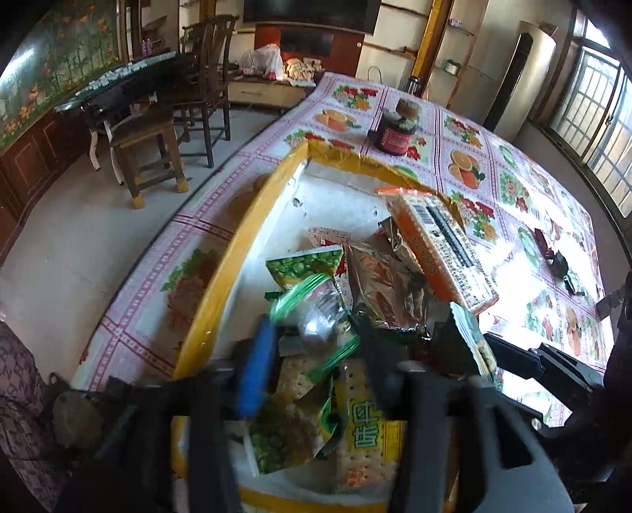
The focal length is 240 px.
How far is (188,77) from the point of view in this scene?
1067 mm

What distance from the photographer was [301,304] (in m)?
0.122

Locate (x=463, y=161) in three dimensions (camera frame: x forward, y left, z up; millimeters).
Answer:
(352, -268, 179)

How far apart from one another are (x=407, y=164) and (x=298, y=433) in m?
0.356

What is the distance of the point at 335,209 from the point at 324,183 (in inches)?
1.49

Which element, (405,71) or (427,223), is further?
(405,71)

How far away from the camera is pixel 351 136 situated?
34.3cm

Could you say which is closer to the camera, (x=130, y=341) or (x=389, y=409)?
(x=389, y=409)

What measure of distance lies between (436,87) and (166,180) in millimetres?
2222

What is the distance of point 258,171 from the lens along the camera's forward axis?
0.840 feet

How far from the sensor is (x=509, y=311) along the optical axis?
0.207 m

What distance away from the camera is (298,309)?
12.0 centimetres

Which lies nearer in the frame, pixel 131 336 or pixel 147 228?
pixel 131 336

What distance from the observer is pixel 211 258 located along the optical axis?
18.6 centimetres

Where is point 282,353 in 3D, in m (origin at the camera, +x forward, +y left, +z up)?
(0.138, 0.019, -0.055)

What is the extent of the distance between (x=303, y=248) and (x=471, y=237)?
216 millimetres

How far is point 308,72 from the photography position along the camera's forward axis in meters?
1.664

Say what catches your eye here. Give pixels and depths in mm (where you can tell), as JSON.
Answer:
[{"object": "clear green-edged packet", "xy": [320, 312]}, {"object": "yellow-rimmed white box", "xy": [233, 253], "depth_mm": 148}, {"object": "long orange cracker pack", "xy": [442, 253], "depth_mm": 148}, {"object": "dark red jar", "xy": [397, 132], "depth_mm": 302}]
